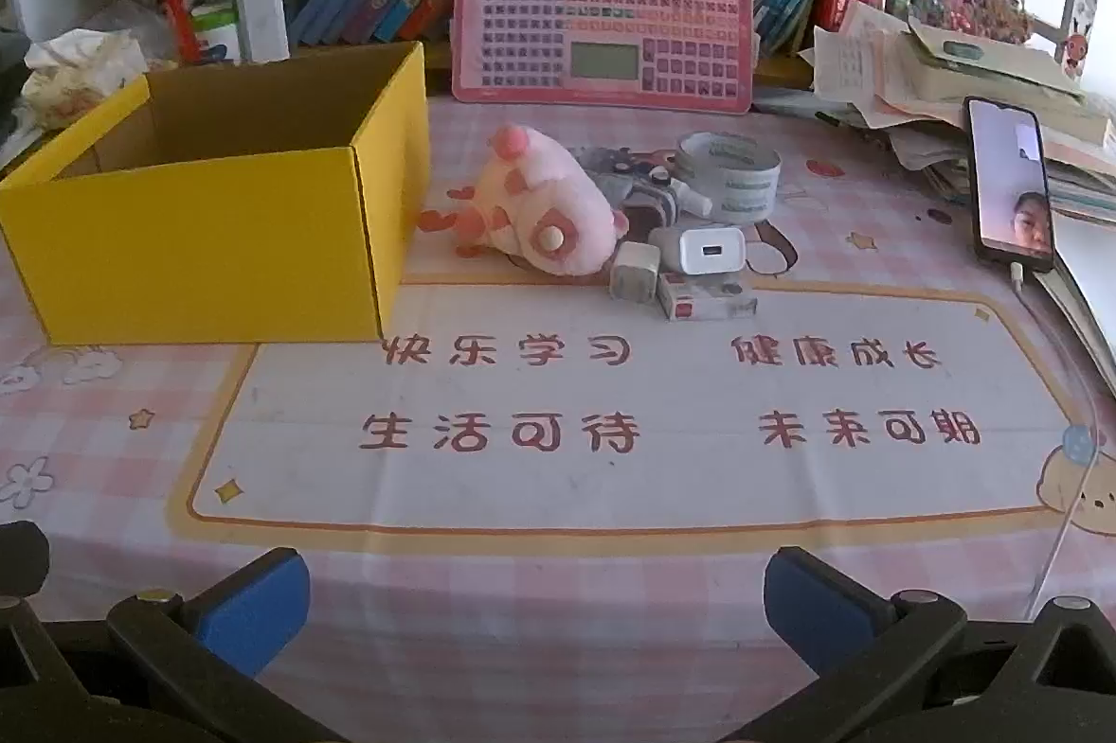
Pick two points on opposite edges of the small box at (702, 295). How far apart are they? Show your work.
True size ~ 6.0 cm
Opposite edges: (657, 295), (755, 295)
Size in pixels = 755 - 657 = 98 px
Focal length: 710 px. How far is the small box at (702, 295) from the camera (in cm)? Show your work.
Depth = focal length * true size / size in pixels = 710 * 6.0 / 98 = 43.5 cm
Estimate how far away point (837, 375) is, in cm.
37.8
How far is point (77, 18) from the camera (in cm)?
80.4
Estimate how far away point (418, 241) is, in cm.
47.9
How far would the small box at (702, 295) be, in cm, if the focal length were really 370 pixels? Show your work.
Depth = focal length * true size / size in pixels = 370 * 6.0 / 98 = 22.7 cm
